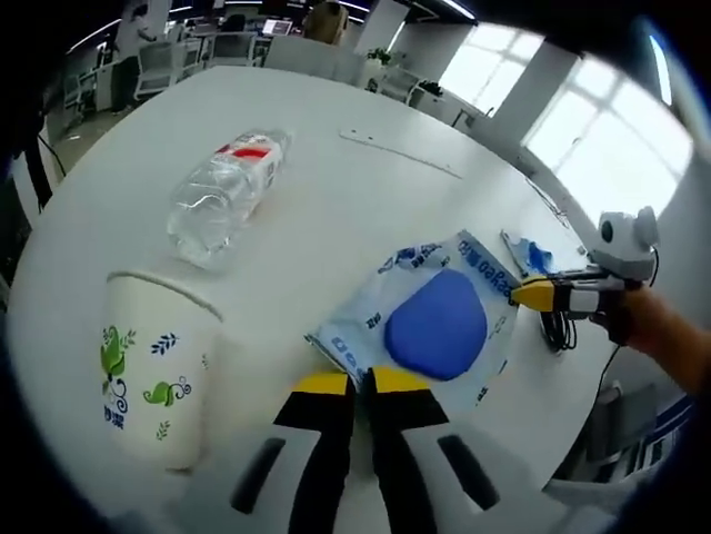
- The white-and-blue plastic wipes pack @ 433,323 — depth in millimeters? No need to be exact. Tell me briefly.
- It's 150 mm away.
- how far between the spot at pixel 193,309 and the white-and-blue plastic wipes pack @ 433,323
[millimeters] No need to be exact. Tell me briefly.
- I'd say 141 mm.
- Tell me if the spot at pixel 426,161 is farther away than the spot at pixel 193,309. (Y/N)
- Y
